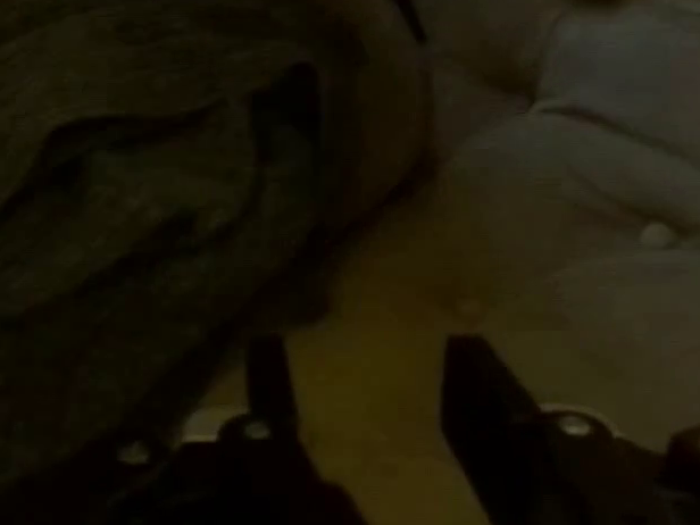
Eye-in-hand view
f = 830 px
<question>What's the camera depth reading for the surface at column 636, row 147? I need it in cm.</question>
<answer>The distance between the camera and the surface at column 636, row 147 comes out to 52.1cm.</answer>
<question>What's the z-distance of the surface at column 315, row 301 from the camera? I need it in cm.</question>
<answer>The distance between the lens and the surface at column 315, row 301 is 58.3cm.</answer>
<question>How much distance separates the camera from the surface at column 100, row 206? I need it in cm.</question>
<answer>The surface at column 100, row 206 sits 47.9cm from the camera.</answer>
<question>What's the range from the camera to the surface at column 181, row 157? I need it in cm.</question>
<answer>In this image, the depth of the surface at column 181, row 157 is roughly 49.9cm.</answer>
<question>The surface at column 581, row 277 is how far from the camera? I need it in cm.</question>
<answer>The estimated depth of the surface at column 581, row 277 from the camera is 54.2cm.</answer>
